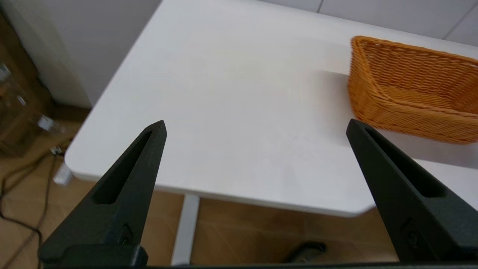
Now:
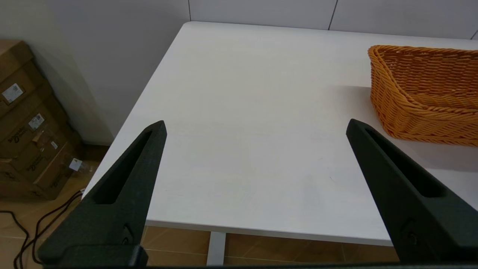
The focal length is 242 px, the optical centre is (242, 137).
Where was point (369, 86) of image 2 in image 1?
[346, 73]
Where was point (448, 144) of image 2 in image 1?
[406, 134]
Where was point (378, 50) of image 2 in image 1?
[360, 41]
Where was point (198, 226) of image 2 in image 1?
[179, 190]
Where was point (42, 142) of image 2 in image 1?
[8, 96]
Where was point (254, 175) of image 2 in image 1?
[234, 147]
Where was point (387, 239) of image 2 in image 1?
[343, 210]
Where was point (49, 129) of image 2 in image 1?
[15, 82]
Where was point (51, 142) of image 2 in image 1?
[18, 97]
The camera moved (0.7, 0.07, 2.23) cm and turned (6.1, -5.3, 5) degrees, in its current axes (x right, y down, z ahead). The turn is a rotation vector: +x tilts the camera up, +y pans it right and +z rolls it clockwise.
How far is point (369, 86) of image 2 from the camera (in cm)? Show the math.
Match in image 1: (346, 73)
Lens distortion: small
Without the rotation = (346, 73) rotated by (-6.1, 5.3, -5) degrees = (366, 88)
Disparity in x = 366 − 369 = -3 px, too small to triangulate
Depth by eye ≈ 50.6 cm
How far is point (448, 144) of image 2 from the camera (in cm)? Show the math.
Match in image 1: (406, 134)
Lens distortion: small
Without the rotation = (406, 134) rotated by (-6.1, 5.3, -5) degrees = (441, 144)
Disparity in x = 441 − 448 = -7 px, too small to triangulate
Depth by eye ≈ 38.8 cm
